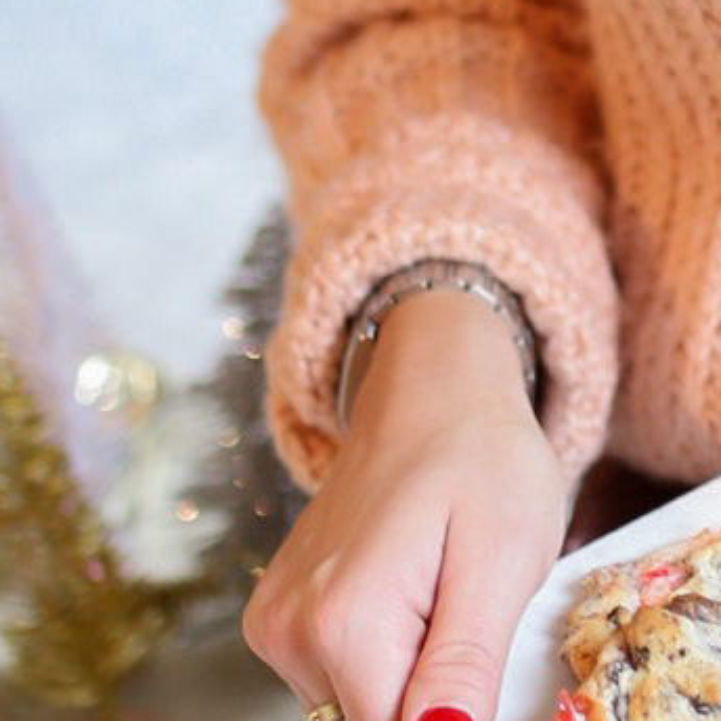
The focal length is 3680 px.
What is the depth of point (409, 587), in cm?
102.6
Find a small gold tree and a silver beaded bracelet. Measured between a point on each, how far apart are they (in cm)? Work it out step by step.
Small gold tree: pixel (55, 548), depth: about 143.1 cm
Silver beaded bracelet: pixel (432, 283), depth: about 115.2 cm
Offset in the image plane: about 18.6 cm
Depth offset = 143.1 - 115.2 = 27.9 cm
Distance = sqrt(offset in the image plane^2 + depth offset^2) = sqrt(18.6^2 + 27.9^2) = 33.5 cm
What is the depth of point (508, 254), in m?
1.151
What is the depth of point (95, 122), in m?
1.920
